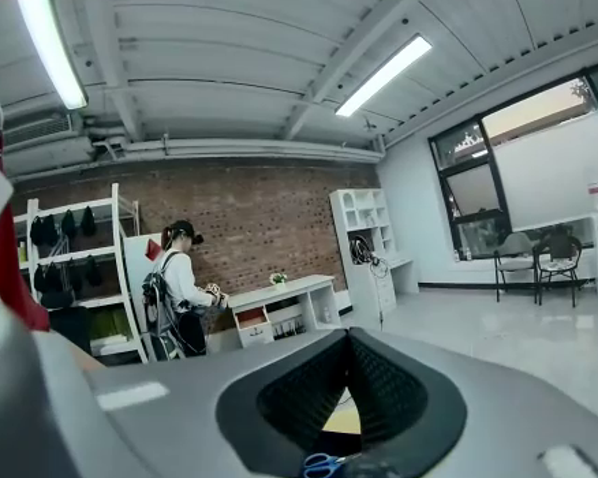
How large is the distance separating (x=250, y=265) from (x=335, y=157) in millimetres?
1988

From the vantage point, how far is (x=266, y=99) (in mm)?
2100

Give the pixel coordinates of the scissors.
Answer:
(325, 466)

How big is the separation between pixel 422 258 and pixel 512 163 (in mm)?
2022

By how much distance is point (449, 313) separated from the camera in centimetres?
190.5

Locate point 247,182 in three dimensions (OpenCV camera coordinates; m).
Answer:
(-0.690, -0.738, 2.714)

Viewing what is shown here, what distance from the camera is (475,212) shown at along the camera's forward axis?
228.5 cm

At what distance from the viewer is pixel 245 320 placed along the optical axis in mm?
2076

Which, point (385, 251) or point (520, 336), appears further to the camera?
point (385, 251)

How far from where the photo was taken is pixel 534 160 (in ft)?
4.553

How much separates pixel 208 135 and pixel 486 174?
12.846 feet

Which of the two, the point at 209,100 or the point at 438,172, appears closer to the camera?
the point at 209,100

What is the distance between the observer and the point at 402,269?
9.901 feet

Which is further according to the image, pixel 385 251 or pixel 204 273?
pixel 385 251

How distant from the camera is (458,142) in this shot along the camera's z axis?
2.297 m

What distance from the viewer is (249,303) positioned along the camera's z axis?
2.056 m

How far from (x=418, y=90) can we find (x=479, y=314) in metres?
2.827

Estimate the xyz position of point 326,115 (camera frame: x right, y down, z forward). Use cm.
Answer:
(32.1, -167.1, 250.9)
